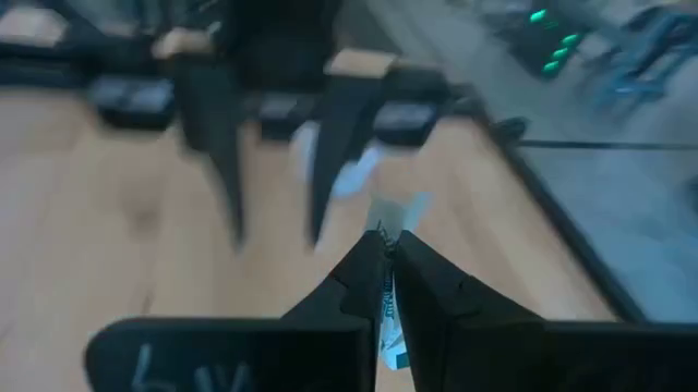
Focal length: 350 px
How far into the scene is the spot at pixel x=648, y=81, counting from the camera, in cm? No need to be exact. The camera is 272cm from the spot at pixel x=648, y=81.
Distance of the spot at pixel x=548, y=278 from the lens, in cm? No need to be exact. Estimated at 42cm.
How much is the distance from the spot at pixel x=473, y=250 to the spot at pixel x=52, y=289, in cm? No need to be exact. 40cm or so.
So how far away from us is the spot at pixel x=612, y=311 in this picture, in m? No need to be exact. The spot at pixel x=612, y=311 sits about 0.40m away.
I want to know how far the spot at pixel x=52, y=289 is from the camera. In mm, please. About 280mm.
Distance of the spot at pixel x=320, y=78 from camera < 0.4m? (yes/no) Yes.
